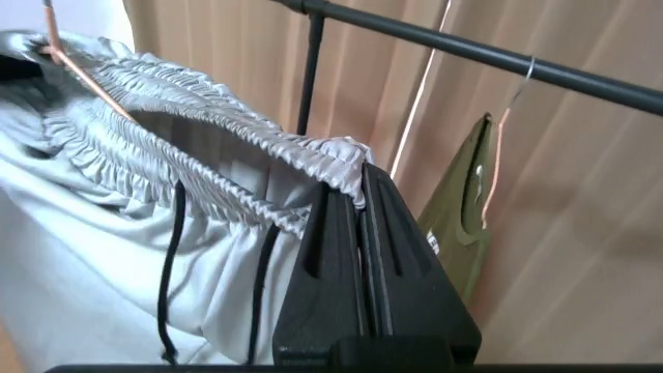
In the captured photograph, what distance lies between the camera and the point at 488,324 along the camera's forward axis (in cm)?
91.2
